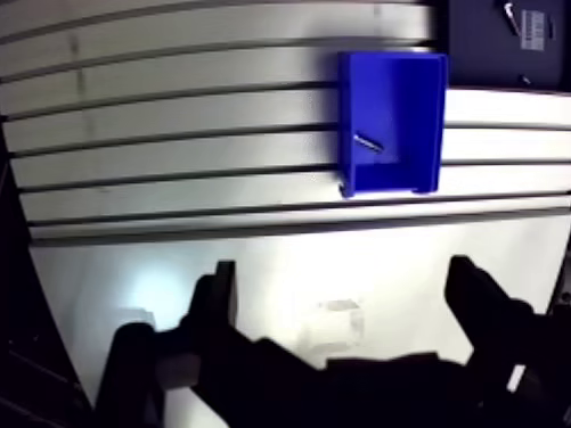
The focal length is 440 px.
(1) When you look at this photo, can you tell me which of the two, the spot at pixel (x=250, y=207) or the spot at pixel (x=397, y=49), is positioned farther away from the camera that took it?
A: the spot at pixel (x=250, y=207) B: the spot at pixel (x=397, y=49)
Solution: A
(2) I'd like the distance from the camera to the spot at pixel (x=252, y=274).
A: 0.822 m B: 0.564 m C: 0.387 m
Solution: B
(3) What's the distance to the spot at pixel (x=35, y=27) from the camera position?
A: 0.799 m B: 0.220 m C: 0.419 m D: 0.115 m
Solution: C
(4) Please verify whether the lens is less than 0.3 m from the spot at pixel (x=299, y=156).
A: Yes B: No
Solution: B
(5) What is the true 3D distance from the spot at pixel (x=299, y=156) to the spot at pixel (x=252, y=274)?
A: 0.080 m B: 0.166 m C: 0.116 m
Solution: B
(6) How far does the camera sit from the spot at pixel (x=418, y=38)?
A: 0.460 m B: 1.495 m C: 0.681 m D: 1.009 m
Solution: A
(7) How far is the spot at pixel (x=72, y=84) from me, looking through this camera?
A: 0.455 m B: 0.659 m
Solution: A
